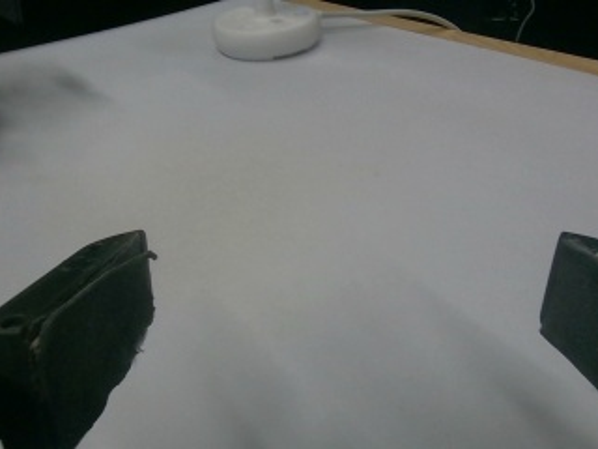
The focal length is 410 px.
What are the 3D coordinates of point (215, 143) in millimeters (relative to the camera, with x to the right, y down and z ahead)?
(-60, -59, 295)

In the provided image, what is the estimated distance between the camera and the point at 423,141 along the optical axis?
282mm

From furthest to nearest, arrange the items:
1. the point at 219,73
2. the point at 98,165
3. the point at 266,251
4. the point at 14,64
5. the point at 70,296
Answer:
the point at 14,64, the point at 219,73, the point at 98,165, the point at 266,251, the point at 70,296

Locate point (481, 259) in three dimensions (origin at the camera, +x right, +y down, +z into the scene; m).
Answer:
(0.089, 0.017, 0.196)

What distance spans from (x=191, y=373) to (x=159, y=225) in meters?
0.098

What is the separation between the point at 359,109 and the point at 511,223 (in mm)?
156

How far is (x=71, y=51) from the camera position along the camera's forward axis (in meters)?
0.478

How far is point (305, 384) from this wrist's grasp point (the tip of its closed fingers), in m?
0.069

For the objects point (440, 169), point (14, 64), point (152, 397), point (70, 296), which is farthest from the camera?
point (14, 64)

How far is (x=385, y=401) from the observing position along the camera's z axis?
0.147m

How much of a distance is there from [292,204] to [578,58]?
15.46 inches

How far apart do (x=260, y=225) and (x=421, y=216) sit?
0.089 metres

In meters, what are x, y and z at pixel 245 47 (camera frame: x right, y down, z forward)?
(-0.053, -0.176, 0.404)

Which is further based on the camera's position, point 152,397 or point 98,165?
point 98,165

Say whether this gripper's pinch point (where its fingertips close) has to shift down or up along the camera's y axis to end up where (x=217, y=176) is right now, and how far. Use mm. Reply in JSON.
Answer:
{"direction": "up", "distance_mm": 37}

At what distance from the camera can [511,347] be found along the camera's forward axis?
0.160 meters

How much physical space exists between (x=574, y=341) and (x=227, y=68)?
0.395 meters

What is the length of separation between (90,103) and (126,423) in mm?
307

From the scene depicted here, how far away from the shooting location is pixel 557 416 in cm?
13.9

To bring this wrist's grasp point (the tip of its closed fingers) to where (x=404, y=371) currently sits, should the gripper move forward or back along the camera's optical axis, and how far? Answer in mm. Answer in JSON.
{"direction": "forward", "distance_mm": 43}

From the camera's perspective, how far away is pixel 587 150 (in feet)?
0.857

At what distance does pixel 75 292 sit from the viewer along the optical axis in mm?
69

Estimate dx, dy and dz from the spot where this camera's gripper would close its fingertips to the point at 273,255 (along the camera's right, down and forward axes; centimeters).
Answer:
(-2.3, 0.9, 9.5)

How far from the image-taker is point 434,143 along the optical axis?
0.912 ft

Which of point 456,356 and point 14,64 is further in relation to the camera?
point 14,64

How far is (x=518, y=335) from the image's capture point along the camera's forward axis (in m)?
0.164

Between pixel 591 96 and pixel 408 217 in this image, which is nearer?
pixel 408 217
